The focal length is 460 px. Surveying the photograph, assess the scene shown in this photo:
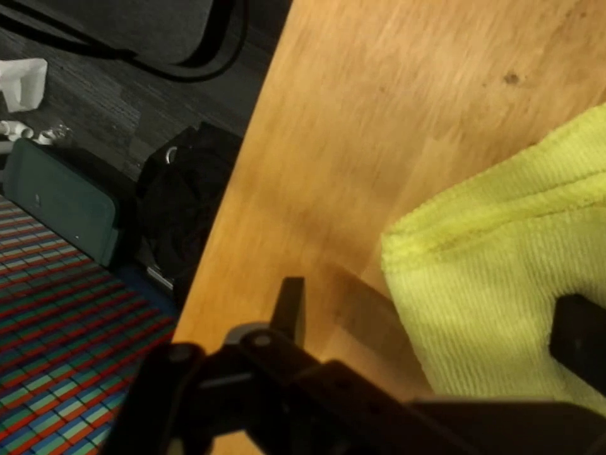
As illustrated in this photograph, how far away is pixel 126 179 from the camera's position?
5.045 ft

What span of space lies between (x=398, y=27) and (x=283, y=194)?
2.94 inches

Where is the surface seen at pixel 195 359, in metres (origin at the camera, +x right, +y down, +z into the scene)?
(-0.024, 0.030, 0.109)

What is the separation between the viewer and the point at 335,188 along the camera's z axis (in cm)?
17.6

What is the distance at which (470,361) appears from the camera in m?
0.15

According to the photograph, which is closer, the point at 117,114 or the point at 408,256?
the point at 408,256

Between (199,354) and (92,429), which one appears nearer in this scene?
(199,354)

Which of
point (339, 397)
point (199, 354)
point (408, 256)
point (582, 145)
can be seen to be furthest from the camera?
point (408, 256)

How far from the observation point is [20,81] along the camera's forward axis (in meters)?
1.61

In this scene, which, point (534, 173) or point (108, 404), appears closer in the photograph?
point (534, 173)

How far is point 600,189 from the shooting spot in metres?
0.13

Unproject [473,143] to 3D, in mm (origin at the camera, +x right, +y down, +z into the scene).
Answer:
(58, -28, 152)

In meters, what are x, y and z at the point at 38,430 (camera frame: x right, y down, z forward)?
(-0.435, 0.336, 0.805)

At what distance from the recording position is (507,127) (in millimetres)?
146

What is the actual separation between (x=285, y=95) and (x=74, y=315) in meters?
1.10

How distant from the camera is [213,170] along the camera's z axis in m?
1.30

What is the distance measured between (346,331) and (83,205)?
1408 millimetres

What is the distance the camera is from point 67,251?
1369 millimetres

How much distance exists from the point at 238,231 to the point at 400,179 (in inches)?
2.93

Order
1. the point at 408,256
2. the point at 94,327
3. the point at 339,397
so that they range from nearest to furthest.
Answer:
1. the point at 339,397
2. the point at 408,256
3. the point at 94,327

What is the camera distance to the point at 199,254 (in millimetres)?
1321

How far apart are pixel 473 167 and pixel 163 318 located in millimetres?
1174

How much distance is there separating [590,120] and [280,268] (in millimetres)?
124
